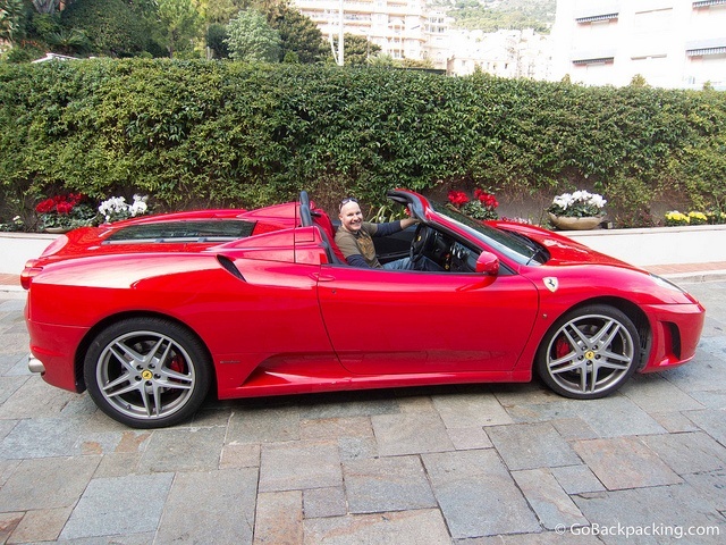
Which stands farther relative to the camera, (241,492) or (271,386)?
(271,386)

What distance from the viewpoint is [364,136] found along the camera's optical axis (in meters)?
6.54

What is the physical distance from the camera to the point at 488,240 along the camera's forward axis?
331 centimetres

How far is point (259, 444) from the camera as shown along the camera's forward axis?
2.86 metres

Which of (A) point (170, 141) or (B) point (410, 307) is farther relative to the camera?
(A) point (170, 141)

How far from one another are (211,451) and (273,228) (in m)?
1.42

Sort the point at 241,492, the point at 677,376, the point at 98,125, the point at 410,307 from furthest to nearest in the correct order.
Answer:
the point at 98,125 → the point at 677,376 → the point at 410,307 → the point at 241,492

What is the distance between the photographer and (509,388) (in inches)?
137

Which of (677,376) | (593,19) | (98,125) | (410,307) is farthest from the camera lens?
(593,19)

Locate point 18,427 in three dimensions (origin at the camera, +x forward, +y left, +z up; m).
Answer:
(3.06, 2.00, -0.90)

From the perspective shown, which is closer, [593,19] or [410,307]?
[410,307]

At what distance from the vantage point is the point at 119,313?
9.37ft

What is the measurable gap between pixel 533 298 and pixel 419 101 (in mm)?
4176

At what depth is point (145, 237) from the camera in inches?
132

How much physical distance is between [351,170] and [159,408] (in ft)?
14.6

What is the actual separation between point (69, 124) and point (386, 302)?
5434 mm

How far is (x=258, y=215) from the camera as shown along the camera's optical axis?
382 centimetres

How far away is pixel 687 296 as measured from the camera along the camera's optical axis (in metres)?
3.40

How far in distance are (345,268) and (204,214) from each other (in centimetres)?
155

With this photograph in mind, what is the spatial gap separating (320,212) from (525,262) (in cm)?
157

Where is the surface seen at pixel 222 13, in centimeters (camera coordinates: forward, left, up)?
(5984, 1586, 2934)

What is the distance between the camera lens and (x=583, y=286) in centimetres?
315

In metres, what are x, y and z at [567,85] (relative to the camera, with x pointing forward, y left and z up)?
(7.14, -2.76, 2.52)
